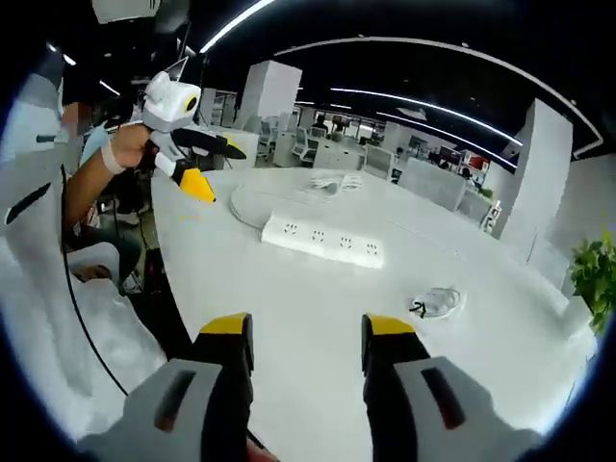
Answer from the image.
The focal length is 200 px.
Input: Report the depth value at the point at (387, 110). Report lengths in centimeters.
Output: 477.1 centimeters.
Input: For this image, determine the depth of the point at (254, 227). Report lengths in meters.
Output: Its depth is about 0.360 meters.
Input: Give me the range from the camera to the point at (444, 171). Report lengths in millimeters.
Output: 1099 millimeters from the camera.
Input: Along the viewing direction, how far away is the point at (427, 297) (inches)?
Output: It's about 10.6 inches away.
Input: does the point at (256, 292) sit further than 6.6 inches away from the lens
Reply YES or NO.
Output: YES
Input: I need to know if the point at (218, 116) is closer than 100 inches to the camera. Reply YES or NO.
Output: NO
